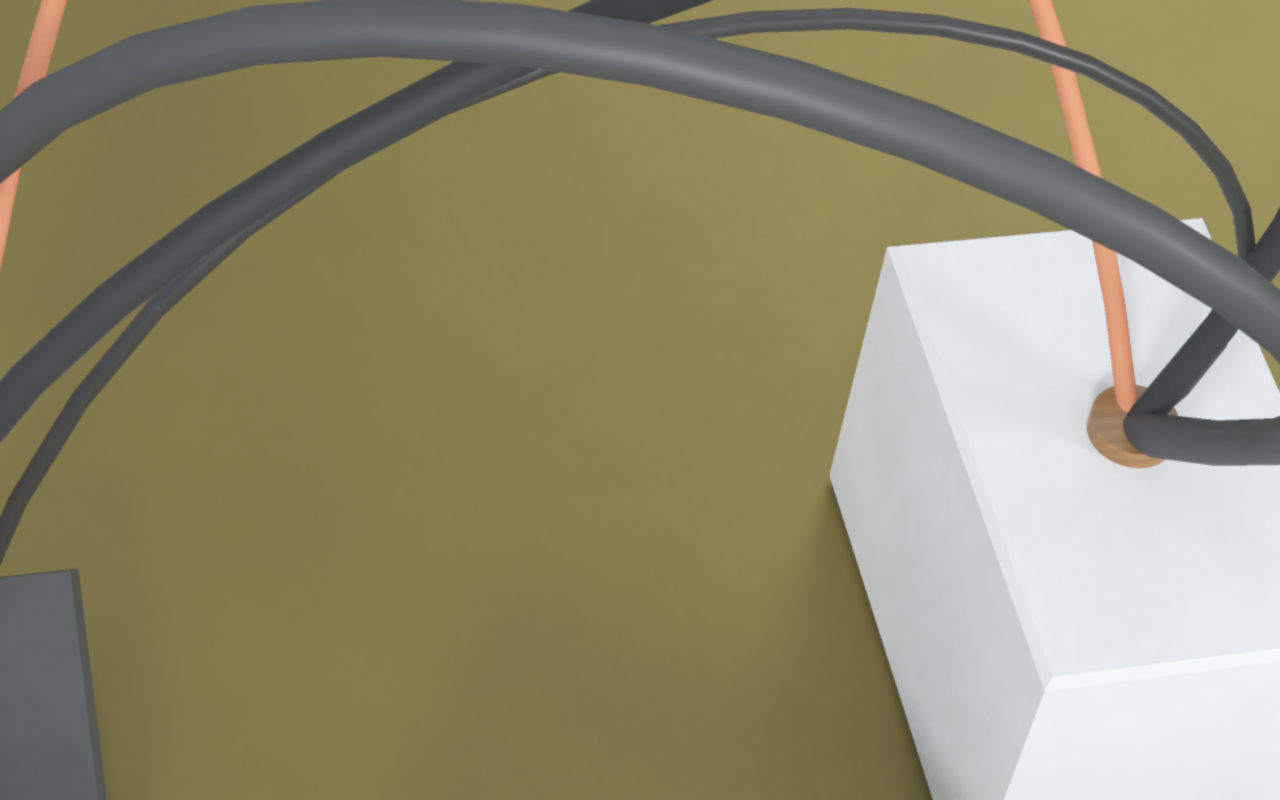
Q1. Looking at this photo, what's the depth of the point at (840, 517) (inches)? Digits only.
A1. 30.6

Q2. Distance, the point at (840, 517) to the point at (1186, 615) (inches)? Digits only.
A2. 5.6

Q3. distance from camera to the point at (1095, 478) (inches)? Digits only.
A3. 26.5

Q4. Depth estimate for the point at (104, 278), please. Measure in inches. Digits only.
A4. 31.5

Q5. How far away from the viewer does the point at (1186, 615) sit (inches)? Digits only.
A5. 25.7

